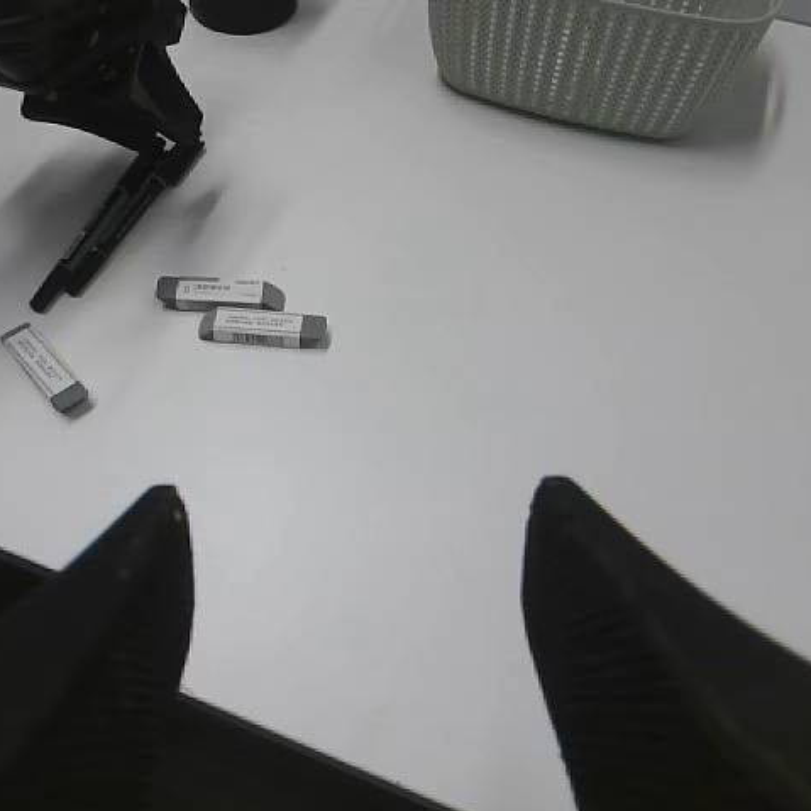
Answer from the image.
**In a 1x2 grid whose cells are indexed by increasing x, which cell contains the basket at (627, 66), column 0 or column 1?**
column 1

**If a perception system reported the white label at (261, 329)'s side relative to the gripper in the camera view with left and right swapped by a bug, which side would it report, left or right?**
right

